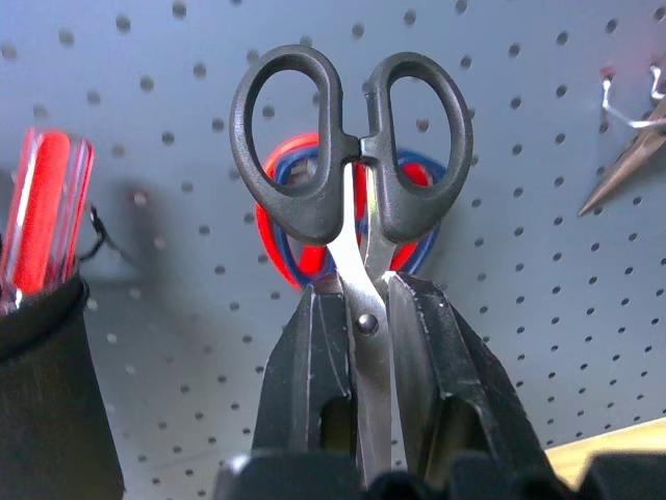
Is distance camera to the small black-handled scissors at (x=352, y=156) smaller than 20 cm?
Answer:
yes
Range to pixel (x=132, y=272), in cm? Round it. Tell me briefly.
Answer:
From the lens, pixel (x=132, y=272) is about 22 cm away.
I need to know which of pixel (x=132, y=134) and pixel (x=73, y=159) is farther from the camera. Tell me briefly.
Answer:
For pixel (x=132, y=134) versus pixel (x=73, y=159), the deeper object is pixel (x=132, y=134).
